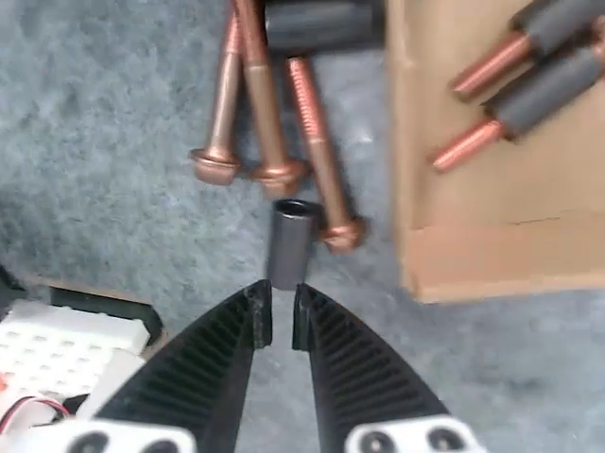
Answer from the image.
range to the box at [454, 256] (centimetres):
16.8
estimated depth of the carpet at [112, 113] (centimetres):
17.3
Distance (the carpet at [112, 113], the box at [454, 256]) (centimetres):
14.7
camera-to-loose sleeve at [291, 243] distance (centimetres):
18.0
closer: the spot at pixel [579, 209] or the spot at pixel [421, 78]:
spot at pixel [421, 78]
